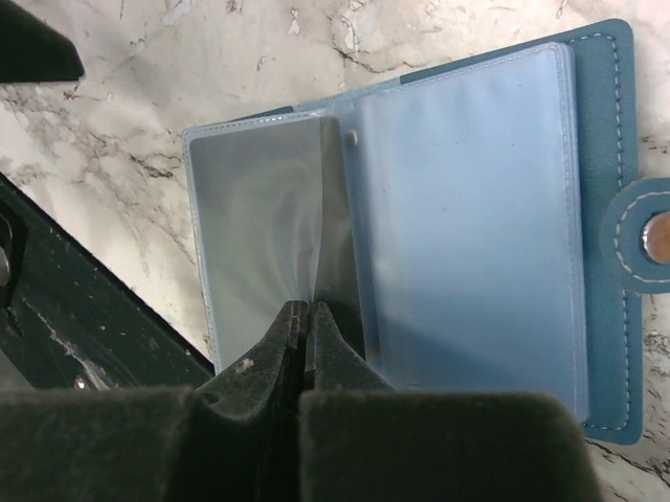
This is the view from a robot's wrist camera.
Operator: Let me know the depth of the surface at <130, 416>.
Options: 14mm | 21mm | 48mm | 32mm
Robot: 32mm
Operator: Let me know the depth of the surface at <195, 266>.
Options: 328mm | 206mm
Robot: 206mm
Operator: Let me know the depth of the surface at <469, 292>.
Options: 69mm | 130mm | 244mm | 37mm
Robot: 130mm
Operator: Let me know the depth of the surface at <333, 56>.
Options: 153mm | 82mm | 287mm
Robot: 153mm
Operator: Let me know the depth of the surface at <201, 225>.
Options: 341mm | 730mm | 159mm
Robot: 159mm
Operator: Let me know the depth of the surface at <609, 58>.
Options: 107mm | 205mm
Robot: 107mm
